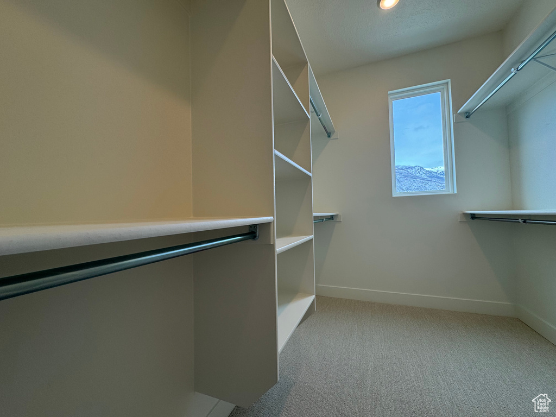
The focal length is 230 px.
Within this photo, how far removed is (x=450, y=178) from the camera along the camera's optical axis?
2326 mm

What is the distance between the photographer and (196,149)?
1.01m

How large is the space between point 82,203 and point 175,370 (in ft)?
2.38

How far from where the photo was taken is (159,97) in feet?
2.91

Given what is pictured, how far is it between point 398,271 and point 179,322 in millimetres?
2237

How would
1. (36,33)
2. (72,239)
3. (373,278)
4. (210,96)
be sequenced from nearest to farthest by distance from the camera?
1. (72,239)
2. (36,33)
3. (210,96)
4. (373,278)

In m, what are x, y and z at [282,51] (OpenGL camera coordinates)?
(0.02, 0.96, -1.39)

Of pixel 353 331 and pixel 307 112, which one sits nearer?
pixel 307 112

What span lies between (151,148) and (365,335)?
1938 mm

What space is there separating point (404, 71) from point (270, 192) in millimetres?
2505

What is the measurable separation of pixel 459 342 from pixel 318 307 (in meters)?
1.14

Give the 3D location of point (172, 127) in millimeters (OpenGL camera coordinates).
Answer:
(-433, 331, -936)

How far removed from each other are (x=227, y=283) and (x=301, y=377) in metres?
0.89

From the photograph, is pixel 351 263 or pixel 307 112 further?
pixel 351 263

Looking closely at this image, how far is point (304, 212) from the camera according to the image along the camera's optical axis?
152 centimetres

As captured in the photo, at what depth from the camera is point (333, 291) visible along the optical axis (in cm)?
263

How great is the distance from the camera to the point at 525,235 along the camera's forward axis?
1.92m

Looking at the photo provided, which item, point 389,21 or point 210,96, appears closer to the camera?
point 210,96

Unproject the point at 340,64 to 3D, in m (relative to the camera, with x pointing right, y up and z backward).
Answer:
(0.69, 1.60, -2.55)

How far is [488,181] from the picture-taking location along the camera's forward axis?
215 centimetres

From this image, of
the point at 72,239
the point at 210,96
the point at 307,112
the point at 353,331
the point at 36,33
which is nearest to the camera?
the point at 72,239

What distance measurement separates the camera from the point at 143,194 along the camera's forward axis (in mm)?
803

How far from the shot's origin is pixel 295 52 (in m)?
1.40
